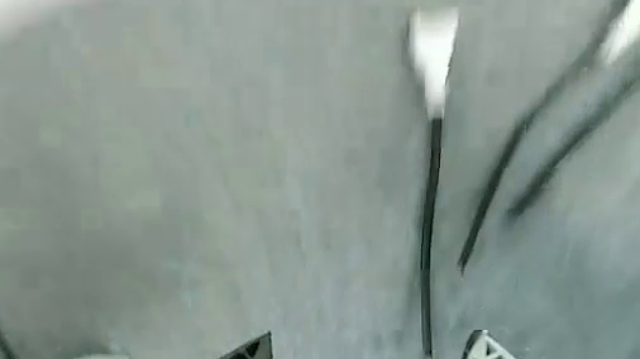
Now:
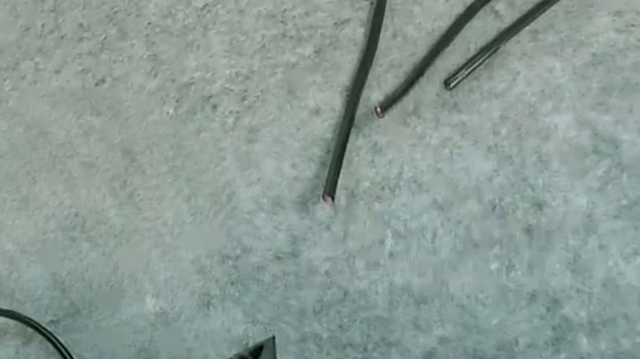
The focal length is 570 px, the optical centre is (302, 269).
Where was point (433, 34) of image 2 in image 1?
[490, 160]
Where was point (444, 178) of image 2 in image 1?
[515, 315]
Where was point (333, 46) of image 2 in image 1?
[397, 171]
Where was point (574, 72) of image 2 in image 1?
[620, 208]
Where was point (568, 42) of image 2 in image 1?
[614, 173]
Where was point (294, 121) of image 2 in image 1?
[374, 255]
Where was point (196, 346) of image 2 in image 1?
out of view
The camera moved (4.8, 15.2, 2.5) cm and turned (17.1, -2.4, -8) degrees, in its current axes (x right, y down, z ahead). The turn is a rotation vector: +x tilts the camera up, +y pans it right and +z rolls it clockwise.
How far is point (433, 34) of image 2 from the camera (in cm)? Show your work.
Match in image 1: (490, 160)
Lens distortion: small
Corrected for the turn = (490, 160) rotated by (-17.1, 2.4, 8) degrees = (517, 360)
Disparity in y = 360 − 34 = 326 px
Pixels from centre = 360 − 269 = 91 px
Depth = (focal length × move down − pixels from centre × move ahead) / disparity = (570 × 15.2 − 91 × 2.5) / 326 = (8664 − 227.5) / 326 = 8436.5 / 326 = 25.9 cm
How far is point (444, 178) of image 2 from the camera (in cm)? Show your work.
Match in image 1: (515, 315)
Lens distortion: small
Corrected for the turn = (515, 315) rotated by (-17.1, 2.4, 8) degrees = (540, 533)
Disparity in y = 533 − 178 = 355 px
Pixels from centre = 533 − 269 = 264 px
Depth = (focal length × move down − pixels from centre × move ahead) / disparity = (570 × 15.2 − 264 × 2.5) / 355 = (8664 − 660) / 355 = 8004 / 355 = 22.5 cm
